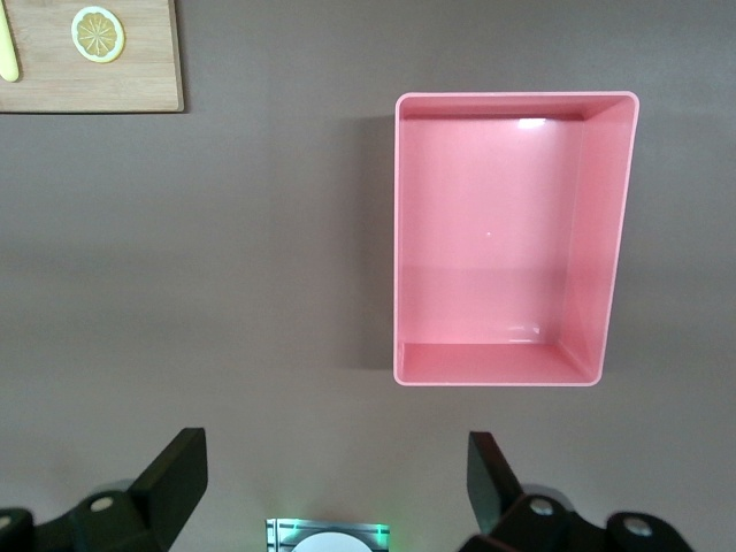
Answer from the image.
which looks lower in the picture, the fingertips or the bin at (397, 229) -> The fingertips
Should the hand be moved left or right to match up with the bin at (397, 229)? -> Right
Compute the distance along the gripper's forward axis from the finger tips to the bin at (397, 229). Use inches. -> 13.4in
